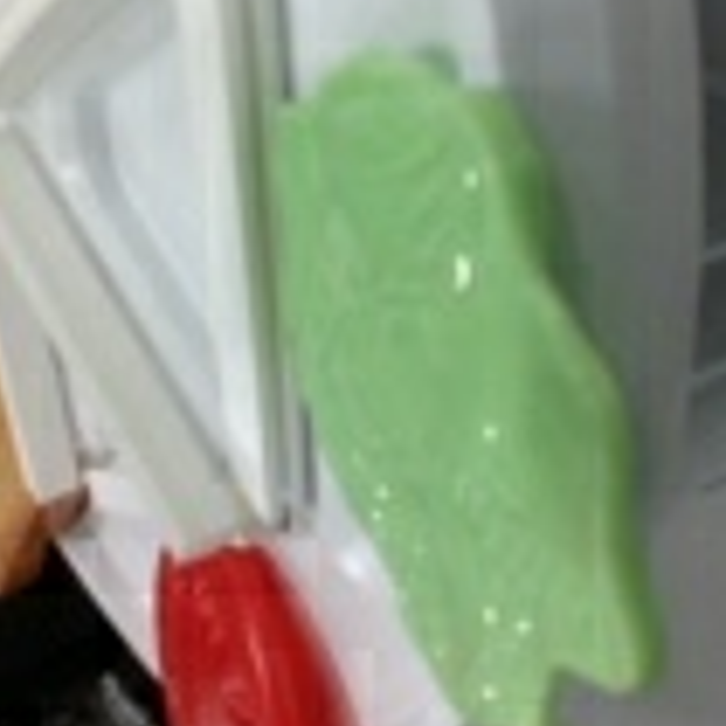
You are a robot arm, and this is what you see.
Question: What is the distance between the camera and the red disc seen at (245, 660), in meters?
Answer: 0.179 m.

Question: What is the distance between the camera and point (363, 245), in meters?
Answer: 0.106 m.

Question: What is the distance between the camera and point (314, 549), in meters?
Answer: 0.167 m.

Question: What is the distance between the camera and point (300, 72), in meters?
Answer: 0.120 m.

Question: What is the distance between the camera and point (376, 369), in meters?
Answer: 0.112 m.

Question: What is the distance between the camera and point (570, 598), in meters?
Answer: 0.086 m.

